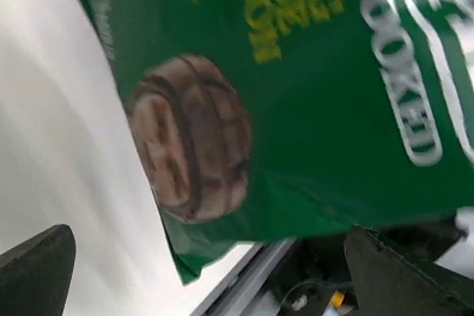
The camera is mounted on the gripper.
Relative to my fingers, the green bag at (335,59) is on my right.
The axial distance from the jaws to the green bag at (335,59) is 65 mm.
